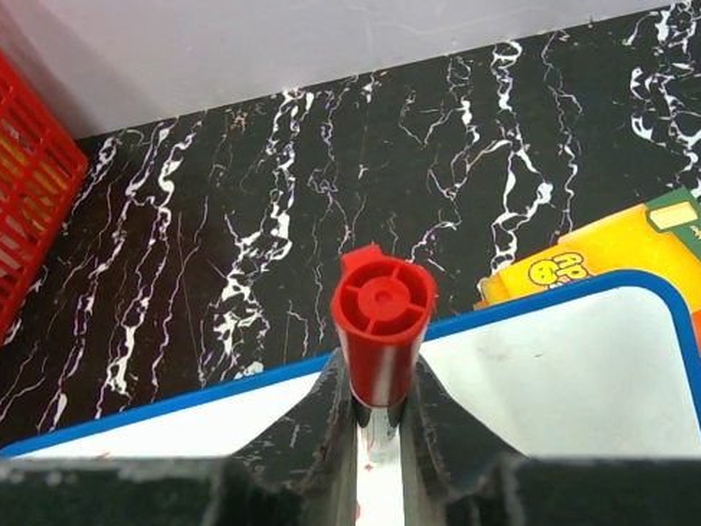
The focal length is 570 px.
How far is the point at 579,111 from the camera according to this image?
444 mm

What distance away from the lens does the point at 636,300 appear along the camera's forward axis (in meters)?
0.19

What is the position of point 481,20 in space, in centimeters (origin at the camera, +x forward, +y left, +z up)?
(50.9, -11.8, 21.7)

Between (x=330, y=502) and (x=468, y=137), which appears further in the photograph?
(x=468, y=137)

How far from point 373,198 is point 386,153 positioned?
49 millimetres

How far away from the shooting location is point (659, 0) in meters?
0.47

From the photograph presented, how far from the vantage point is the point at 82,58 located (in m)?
0.60

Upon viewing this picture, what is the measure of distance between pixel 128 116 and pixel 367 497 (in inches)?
22.69

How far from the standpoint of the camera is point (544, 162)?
0.43 metres

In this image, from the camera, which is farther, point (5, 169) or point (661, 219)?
point (5, 169)

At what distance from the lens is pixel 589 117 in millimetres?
437

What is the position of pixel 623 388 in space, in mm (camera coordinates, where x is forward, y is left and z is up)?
(188, -95, -44)

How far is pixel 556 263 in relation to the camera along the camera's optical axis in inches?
11.97

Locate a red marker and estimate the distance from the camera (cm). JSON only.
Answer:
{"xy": [382, 310], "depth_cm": 6.9}

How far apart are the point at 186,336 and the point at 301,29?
301mm

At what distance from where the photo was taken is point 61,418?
0.47 metres

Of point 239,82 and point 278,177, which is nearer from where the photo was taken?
point 278,177

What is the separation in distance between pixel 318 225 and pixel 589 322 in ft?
1.03
